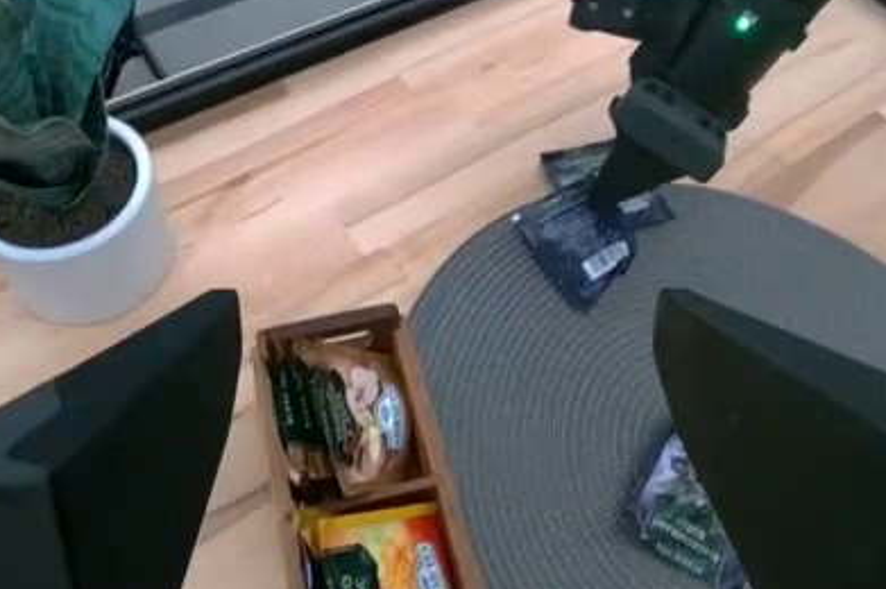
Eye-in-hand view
what's the side-to-side gap from the fingers to the wooden tray at (372, 329)
Left: 0.018 m
Give me the depth of the wooden tray at (372, 329).
0.360 m
Looking down the gripper's axis, how far ahead of the tips is the dark sachet at (578, 245)?
0.312 m
Is the dark sachet at (578, 245) left or right of the robot hand?
Right
